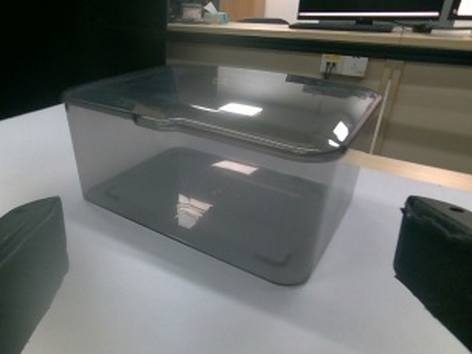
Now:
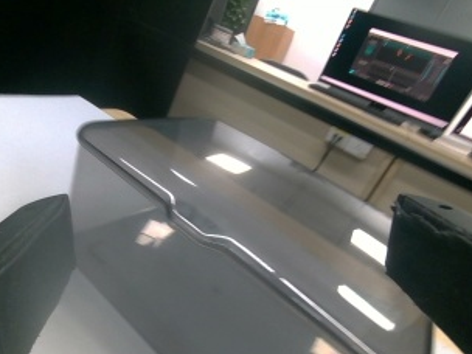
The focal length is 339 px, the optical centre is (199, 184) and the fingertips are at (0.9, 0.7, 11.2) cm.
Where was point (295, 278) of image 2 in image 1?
[242, 126]
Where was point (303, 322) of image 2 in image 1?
[252, 149]
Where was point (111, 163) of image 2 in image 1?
[89, 105]
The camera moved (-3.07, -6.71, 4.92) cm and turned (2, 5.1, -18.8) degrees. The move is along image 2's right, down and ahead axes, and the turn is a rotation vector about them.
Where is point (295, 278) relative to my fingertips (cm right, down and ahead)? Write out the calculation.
Same point in image 1: (242, 126)
Lens distortion: small
Without the rotation = (242, 126) rotated by (-2, -5.1, 18.8) degrees = (226, 150)
Parallax in y = 150 − 278 = -128 px
Pixels from centre = 150 − 184 = -34 px
Depth = (focal length × move down − pixels from centre × move ahead) ÷ parallax = (339 × (-6.71) − (-34) × 4.92) ÷ (-128) = (-2274.69 − (-167.28)) ÷ (-128) = -2107.41 ÷ (-128) = 16.5 cm
Right of the camera = (x − centre x) × depth ÷ focal length = (295 − 199) × 16.5 ÷ 339 = 4.7 cm
Down from the camera = (y − centre y) × depth ÷ focal length = (278 − 184) × 16.5 ÷ 339 = 4.6 cm
Offset = (right, down, depth) − fingertips = (4.7, 4.6, 16.5) − (0.9, 0.7, 11.2) = (3.8, 3.9, 5.3) cm
Between the fingers? no
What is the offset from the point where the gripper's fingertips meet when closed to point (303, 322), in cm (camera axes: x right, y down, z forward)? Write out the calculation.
Same point in image 1: (252, 149)
Lens distortion: small
Without the rotation = (252, 149) rotated by (-2, -5.1, 18.8) degrees = (228, 175)
Parallax in y = 175 − 322 = -147 px
Pixels from centre = 175 − 184 = -9 px
Depth = (focal length × move down − pixels from centre × move ahead) ÷ parallax = (339 × (-6.71) − (-9) × 4.92) ÷ (-147) = (-2274.69 − (-44.28)) ÷ (-147) = -2230.41 ÷ (-147) = 15.2 cm
Right of the camera = (x − centre x) × depth ÷ focal length = (303 − 199) × 15.2 ÷ 339 = 4.7 cm
Down from the camera = (y − centre y) × depth ÷ focal length = (322 − 184) × 15.2 ÷ 339 = 6.2 cm
Offset = (right, down, depth) − fingertips = (4.7, 6.2, 15.2) − (0.9, 0.7, 11.2) = (3.8, 5.5, 4.0) cm
Between the fingers? no
